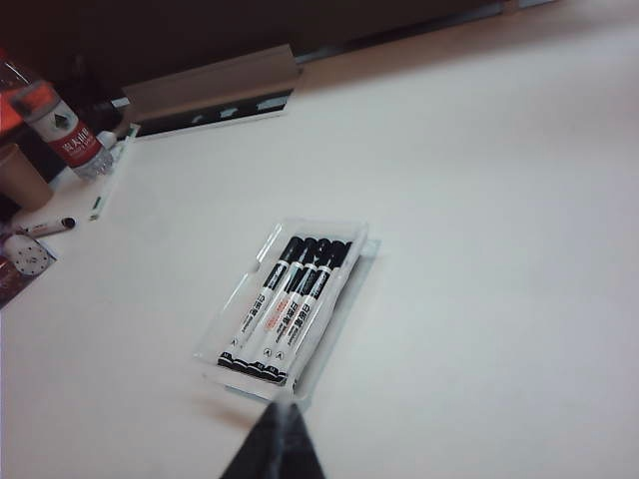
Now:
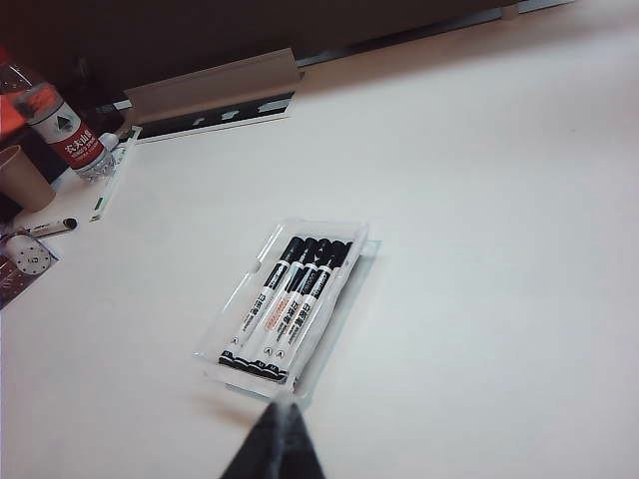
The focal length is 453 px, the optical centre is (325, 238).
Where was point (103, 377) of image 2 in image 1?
[102, 378]
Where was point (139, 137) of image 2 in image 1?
[137, 135]
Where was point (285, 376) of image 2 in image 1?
[284, 378]
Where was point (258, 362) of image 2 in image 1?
[257, 364]
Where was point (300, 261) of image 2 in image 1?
[299, 261]
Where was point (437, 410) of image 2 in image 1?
[438, 412]
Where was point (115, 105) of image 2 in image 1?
[113, 103]
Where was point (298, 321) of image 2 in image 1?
[297, 322]
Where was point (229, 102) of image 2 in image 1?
[228, 99]
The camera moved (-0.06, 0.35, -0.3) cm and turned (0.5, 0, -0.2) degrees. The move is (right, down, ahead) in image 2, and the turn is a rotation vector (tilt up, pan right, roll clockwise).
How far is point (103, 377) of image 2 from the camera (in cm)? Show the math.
Same point in image 1: (102, 378)
Lens distortion: small
Corrected for the turn = (102, 378) rotated by (-0.5, 0, 0.2) degrees = (101, 382)
Shift in y = 382 - 377 = 5 px, too small to triangulate
Depth ≈ 44.3 cm
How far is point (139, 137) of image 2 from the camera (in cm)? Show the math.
Same point in image 1: (137, 135)
Lens distortion: small
Corrected for the turn = (137, 135) rotated by (-0.5, 0, 0.2) degrees = (138, 138)
Shift in x = 138 - 139 = -1 px, too small to triangulate
Depth ≈ 85.6 cm
